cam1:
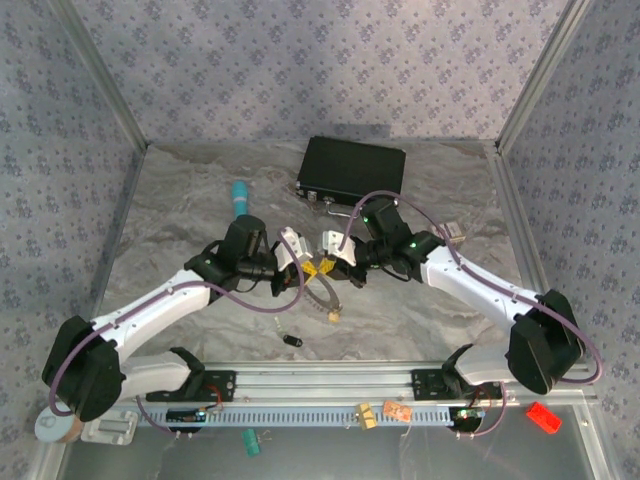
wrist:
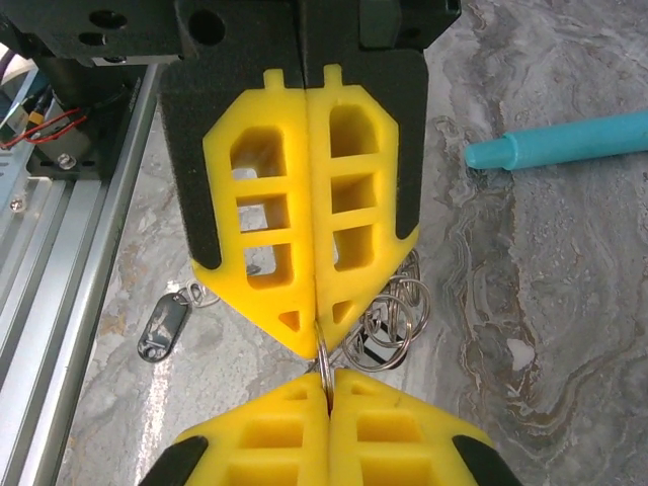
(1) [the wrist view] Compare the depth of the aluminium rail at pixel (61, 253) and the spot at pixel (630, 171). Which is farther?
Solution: spot at pixel (630, 171)
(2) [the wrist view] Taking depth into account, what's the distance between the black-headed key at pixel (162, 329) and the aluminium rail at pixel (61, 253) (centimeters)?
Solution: 10.9
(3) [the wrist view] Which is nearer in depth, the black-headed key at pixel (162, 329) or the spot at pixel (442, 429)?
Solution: spot at pixel (442, 429)
